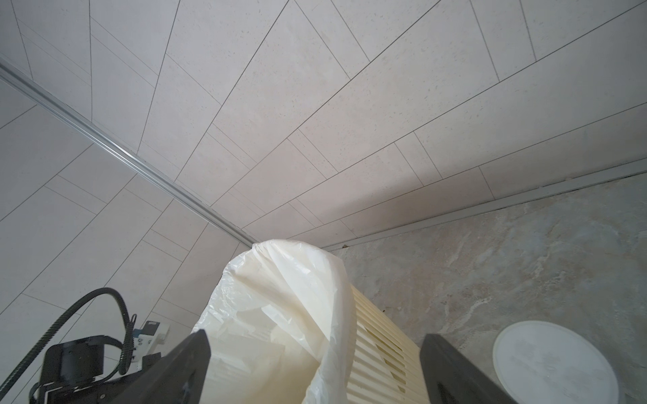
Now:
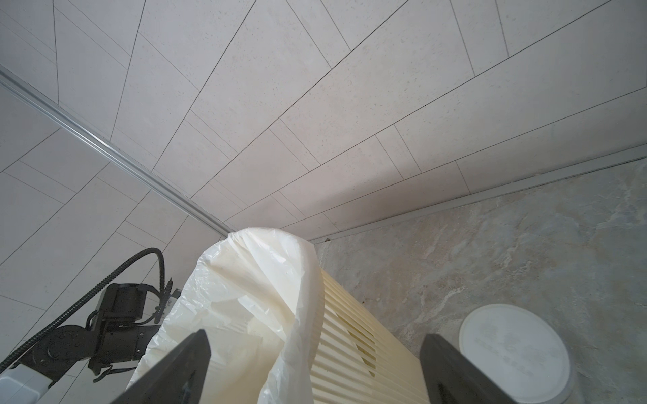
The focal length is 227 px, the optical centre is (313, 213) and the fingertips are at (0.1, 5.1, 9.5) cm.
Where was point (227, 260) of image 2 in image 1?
[251, 270]
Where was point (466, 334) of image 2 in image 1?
[501, 351]
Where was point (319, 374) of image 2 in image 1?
[354, 391]
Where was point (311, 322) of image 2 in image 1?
[346, 340]
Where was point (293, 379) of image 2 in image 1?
[331, 397]
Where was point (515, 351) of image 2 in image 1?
[555, 371]
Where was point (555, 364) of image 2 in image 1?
[602, 386]
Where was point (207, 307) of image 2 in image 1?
[233, 316]
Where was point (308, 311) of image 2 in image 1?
[343, 329]
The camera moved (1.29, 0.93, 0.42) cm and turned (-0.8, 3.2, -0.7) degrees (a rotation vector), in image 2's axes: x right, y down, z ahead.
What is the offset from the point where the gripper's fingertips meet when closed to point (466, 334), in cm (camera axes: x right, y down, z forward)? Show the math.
In image 1: (501, 351)
Lens distortion: small
Corrected for the turn = (501, 351) rotated by (0.8, -3.2, 0.7) degrees = (478, 343)
Parallax in x = 478 - 466 = 12 px
Pixels from centre = 478 - 313 = 165 px
Depth = (focal length * move right - pixels from centre * move ahead) / parallax = (227 * 1.29 - 165 * 0.42) / 12 = (292.83 - 69.3) / 12 = 223.53 / 12 = 18.6 cm
Right of the camera ~ 12.6 cm
Down from the camera ~ 9.3 cm
From the fingertips = (right, down, depth) - fingertips = (12.6, 9.3, 18.6) - (0.1, 5.1, 9.5) = (12.5, 4.2, 9.1) cm
Between the fingers? no
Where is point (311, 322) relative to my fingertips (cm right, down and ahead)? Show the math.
In image 1: (346, 340)
Lens distortion: small
Corrected for the turn = (346, 340) rotated by (0.8, -3.2, 0.7) degrees = (331, 335)
Parallax in x = 331 - 311 = 20 px
Pixels from centre = 331 - 313 = 18 px
Depth = (focal length * move right - pixels from centre * move ahead) / parallax = (227 * 1.29 - 18 * 0.42) / 20 = (292.83 - 7.56) / 20 = 285.27 / 20 = 14.3 cm
Right of the camera ~ -0.1 cm
Down from the camera ~ 6.3 cm
From the fingertips = (right, down, depth) - fingertips = (-0.1, 6.3, 14.3) - (0.1, 5.1, 9.5) = (-0.2, 1.2, 4.8) cm
Between the fingers? no
